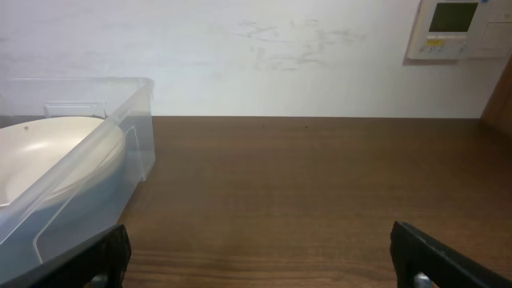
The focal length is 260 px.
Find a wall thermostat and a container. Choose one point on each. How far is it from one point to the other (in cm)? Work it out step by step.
Wall thermostat: pixel (457, 30), depth ~ 53.1 cm
Container: pixel (97, 152), depth ~ 25.6 cm
Offset across the image ~ 62.5 cm
Depth offset = 53.1 - 25.6 = 27.5 cm
Total distance = sqrt(offset across the image**2 + depth offset**2) = sqrt(62.5**2 + 27.5**2) = 68.3 cm
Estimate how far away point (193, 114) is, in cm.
63.1
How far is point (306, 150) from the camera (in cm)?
48.8
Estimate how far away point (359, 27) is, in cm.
53.6
